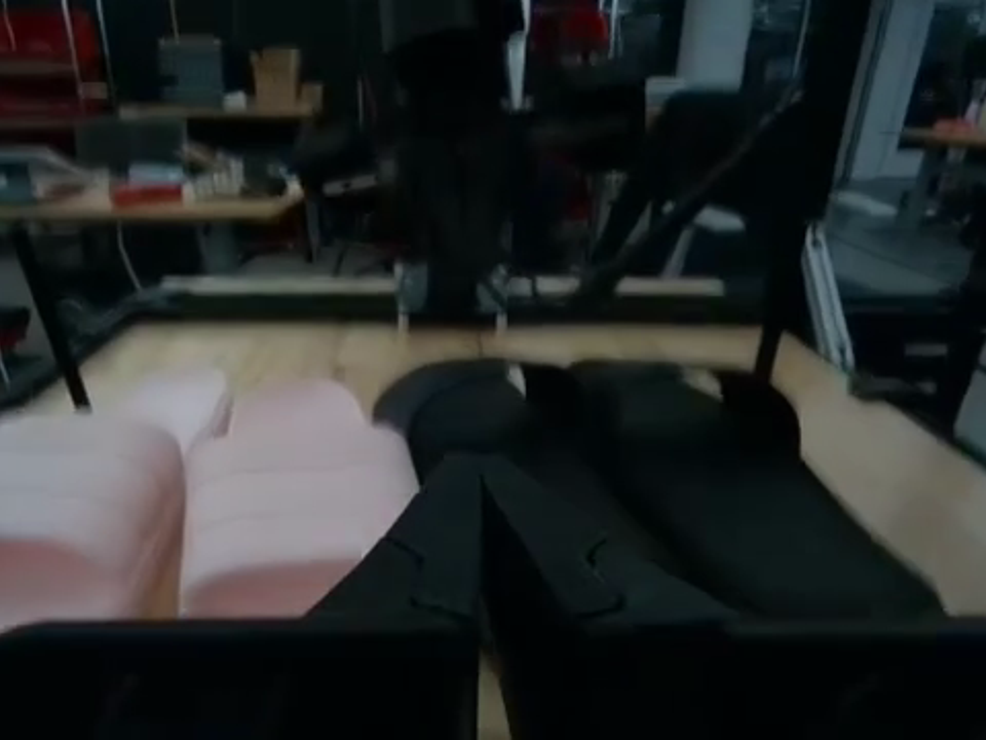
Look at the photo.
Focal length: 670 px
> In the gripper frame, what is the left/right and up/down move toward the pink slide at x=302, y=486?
Left by 5.4 centimeters, down by 7.4 centimeters.
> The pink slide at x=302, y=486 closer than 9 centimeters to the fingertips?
No.
